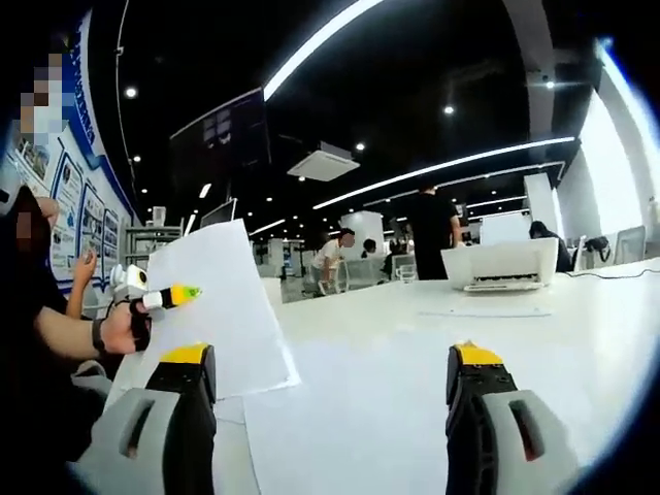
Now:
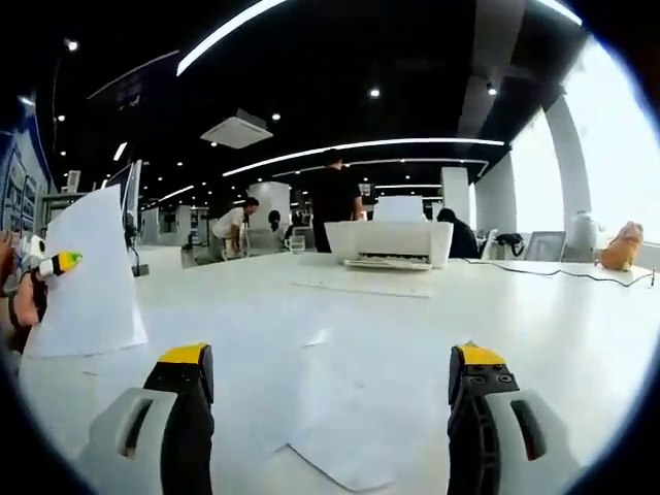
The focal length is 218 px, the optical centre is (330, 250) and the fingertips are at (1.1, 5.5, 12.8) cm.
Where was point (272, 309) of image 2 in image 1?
[406, 340]
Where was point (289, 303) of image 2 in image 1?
[421, 333]
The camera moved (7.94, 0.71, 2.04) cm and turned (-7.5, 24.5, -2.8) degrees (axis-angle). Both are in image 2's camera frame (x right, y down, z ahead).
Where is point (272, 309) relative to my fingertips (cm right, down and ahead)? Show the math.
Same point in image 1: (406, 340)
Lens distortion: too large to triangulate
Depth ≈ 31.8 cm
Right of the camera ≈ -8.9 cm
Down from the camera ≈ 9.1 cm
From the fingertips = (right, down, depth) - fingertips = (-8.9, 9.1, 31.8) - (1.1, 5.5, 12.8) = (-10.0, 3.6, 19.0) cm
Between the fingers? no
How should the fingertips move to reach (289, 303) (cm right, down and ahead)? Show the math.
Same point in image 1: (421, 333)
Lens distortion: too large to triangulate
Depth ≈ 34.9 cm
Right of the camera ≈ -6.8 cm
Down from the camera ≈ 8.8 cm
From the fingertips = (right, down, depth) - fingertips = (-6.8, 8.8, 34.9) - (1.1, 5.5, 12.8) = (-7.9, 3.3, 22.1) cm
Between the fingers? no
